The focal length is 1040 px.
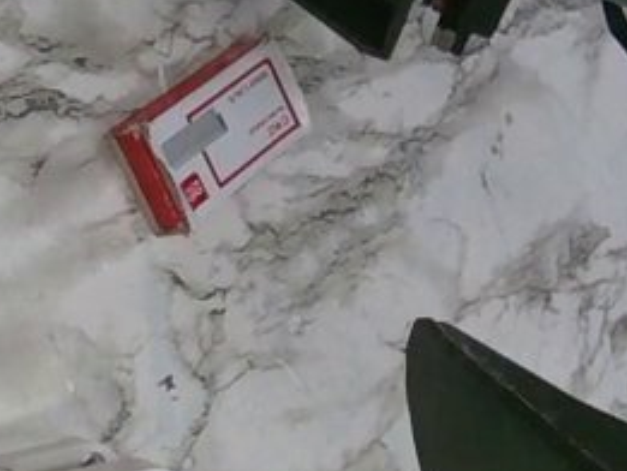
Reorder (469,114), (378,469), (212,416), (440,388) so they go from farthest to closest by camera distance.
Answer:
(469,114), (378,469), (212,416), (440,388)

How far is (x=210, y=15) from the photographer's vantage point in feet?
1.163

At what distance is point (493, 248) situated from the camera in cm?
47.5

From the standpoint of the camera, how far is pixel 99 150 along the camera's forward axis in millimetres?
319

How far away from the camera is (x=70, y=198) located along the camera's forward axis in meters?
0.311

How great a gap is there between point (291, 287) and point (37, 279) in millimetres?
109

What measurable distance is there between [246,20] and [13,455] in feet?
0.559

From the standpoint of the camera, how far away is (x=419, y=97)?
439 millimetres

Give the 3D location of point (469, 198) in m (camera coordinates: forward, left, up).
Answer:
(0.464, -0.065, 0.016)

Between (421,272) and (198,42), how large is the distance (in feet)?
0.474

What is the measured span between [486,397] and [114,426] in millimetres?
221

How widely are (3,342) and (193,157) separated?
0.083m

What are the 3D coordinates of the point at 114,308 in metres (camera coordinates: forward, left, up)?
(0.322, 0.063, -0.023)

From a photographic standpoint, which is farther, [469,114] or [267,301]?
[469,114]

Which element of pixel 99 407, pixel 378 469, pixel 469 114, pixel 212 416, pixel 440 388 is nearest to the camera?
pixel 440 388

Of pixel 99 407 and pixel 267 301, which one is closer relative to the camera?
pixel 99 407

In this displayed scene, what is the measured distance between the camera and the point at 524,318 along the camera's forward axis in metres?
0.493

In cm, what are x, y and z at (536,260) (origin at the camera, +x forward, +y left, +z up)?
(50.1, -10.0, -1.1)

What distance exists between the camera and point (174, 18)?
342 mm

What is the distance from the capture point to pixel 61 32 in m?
0.309

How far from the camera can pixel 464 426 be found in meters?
0.127

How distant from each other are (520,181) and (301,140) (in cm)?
14.4

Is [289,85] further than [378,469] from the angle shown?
No
